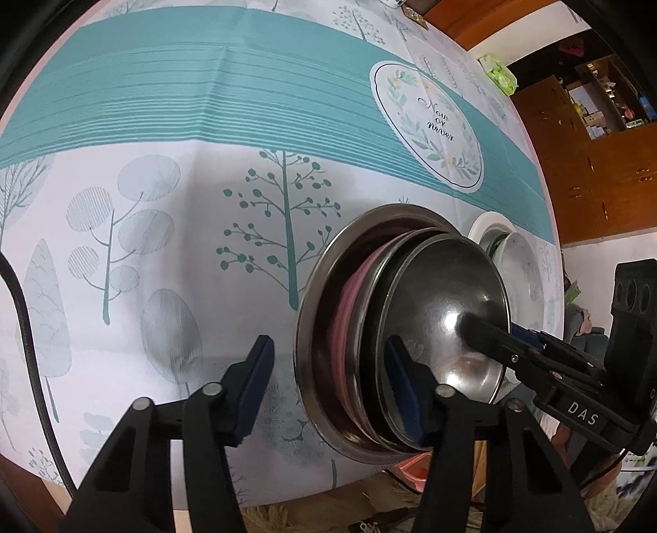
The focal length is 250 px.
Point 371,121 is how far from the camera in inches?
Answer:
I'd estimate 7.7 in.
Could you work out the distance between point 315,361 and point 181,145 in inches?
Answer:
Close to 5.9 in.
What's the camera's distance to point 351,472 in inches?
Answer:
Estimated at 6.1 in.
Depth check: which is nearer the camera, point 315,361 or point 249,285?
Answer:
Point 315,361, it seems.
